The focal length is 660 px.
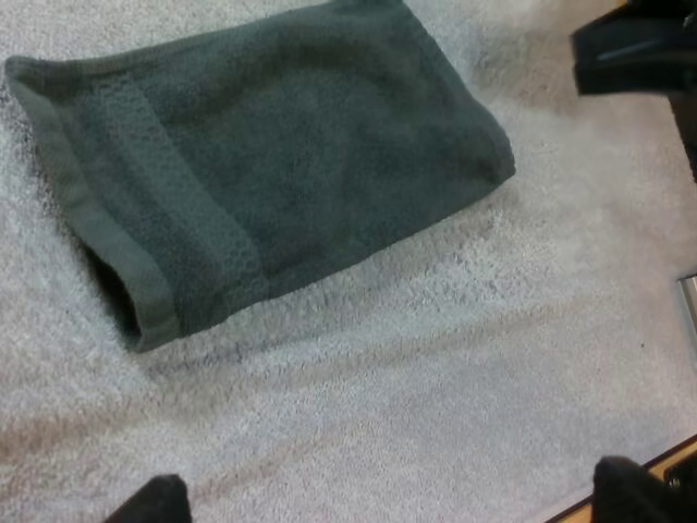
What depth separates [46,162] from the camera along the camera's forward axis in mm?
285

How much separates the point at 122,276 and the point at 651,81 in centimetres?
33.8

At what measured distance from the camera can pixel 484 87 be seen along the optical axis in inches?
18.26

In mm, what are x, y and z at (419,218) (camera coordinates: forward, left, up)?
(404, -35, 33)

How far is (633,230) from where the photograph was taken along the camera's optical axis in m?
0.529

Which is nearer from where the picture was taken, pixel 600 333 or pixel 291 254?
pixel 291 254

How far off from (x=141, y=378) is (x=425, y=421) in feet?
0.541

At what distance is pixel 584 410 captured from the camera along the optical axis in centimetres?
46.1

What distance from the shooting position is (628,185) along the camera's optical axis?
53.4cm

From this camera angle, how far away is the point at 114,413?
0.994ft

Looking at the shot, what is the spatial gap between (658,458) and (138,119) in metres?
0.423

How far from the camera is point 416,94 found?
41.7 centimetres

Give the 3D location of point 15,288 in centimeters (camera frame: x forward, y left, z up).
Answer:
(29.2, 15.1, -0.6)

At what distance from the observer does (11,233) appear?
0.969 feet

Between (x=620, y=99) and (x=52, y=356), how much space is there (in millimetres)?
469

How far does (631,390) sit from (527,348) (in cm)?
10.5

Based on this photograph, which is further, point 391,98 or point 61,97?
point 391,98

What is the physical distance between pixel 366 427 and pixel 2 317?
0.619 ft

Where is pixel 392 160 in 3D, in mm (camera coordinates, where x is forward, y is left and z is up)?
(400, -18, 68)

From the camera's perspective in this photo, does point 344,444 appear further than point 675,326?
No

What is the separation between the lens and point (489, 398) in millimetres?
419
